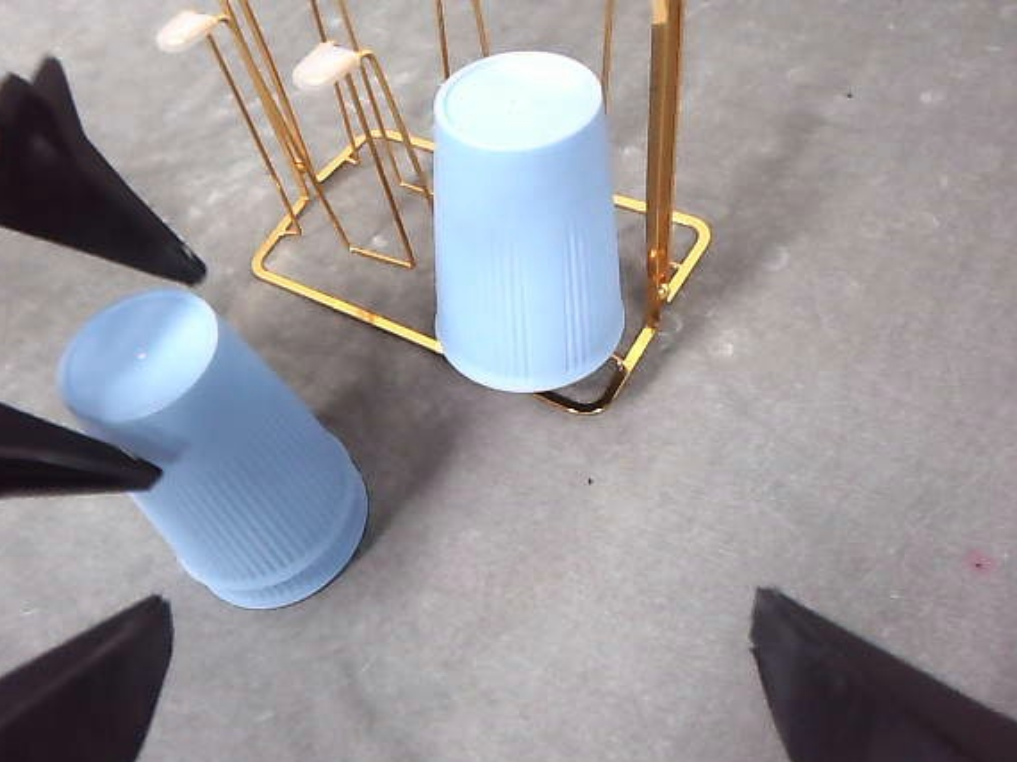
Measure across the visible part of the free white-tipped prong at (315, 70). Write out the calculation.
Actual size ≈ 2.6 cm
Opposite edges: (295, 82), (352, 49)
Apparent size = √((352 − 295)² + (82 − 49)²) = 66 px
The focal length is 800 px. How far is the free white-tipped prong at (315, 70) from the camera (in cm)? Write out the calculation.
Depth = focal length × actual size / apparent size = 800 × 2.6 / 66 = 31.5 cm
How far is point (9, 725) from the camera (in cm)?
8.5
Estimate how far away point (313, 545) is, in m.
0.328
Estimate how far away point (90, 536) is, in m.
0.385
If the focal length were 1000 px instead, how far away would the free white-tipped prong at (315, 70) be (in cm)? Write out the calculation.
Depth = focal length × actual size / apparent size = 1000 × 2.6 / 66 = 39.4 cm
